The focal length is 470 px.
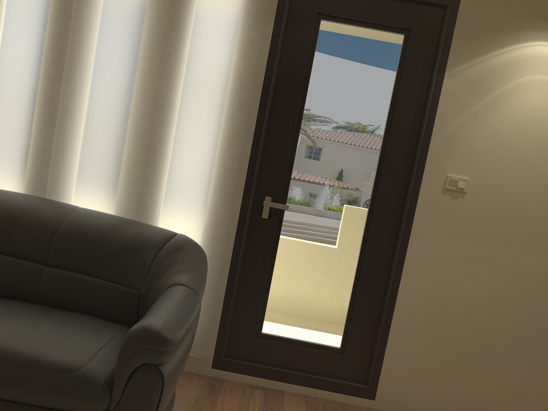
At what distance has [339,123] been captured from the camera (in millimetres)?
2799

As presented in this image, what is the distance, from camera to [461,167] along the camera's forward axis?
2740 mm

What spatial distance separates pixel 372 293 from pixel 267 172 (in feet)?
3.15

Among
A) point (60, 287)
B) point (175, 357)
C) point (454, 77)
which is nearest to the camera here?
point (175, 357)

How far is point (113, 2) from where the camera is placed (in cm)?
272

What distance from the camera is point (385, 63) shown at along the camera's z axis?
9.06ft

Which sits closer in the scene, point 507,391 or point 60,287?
point 60,287

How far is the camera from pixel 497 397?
112 inches

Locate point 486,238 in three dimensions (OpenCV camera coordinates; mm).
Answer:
(1238, 192, 2769)

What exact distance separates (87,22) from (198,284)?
5.40ft

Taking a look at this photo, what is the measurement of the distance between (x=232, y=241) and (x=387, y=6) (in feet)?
5.30

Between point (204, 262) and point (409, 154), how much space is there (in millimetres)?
1331

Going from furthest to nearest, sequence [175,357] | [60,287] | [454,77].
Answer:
[454,77] > [60,287] > [175,357]

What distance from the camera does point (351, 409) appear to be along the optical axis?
2817mm

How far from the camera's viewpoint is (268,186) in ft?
9.22

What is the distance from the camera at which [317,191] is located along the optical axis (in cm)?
284

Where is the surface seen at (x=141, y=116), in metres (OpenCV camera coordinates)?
(-0.77, -0.52, 2.76)

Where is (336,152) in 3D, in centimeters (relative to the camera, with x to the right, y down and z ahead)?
(37, -31, 281)

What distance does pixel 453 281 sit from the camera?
2796 millimetres

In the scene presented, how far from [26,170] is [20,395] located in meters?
1.45

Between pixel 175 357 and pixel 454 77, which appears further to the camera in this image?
pixel 454 77

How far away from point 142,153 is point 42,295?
3.08 ft

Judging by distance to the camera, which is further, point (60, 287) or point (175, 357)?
point (60, 287)
